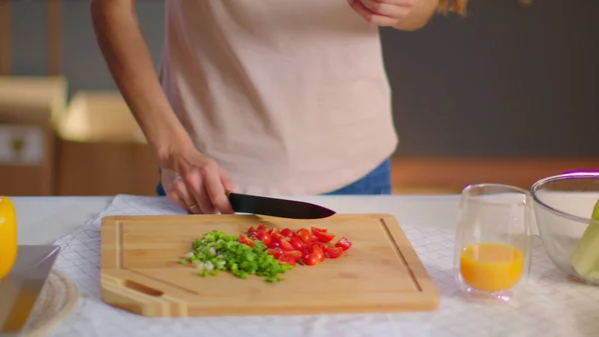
The actual distance between the glass of orange juice at column 492, row 241 and the chopped green onion at column 233, row 257 is close to 0.3 metres.
Of the knife at column 277, row 207 and the wooden cutting board at column 299, row 292, the one nearer the lens is the wooden cutting board.
In actual size, the bigger of the wooden cutting board at column 299, row 292 and the chopped green onion at column 233, row 257 is the wooden cutting board.
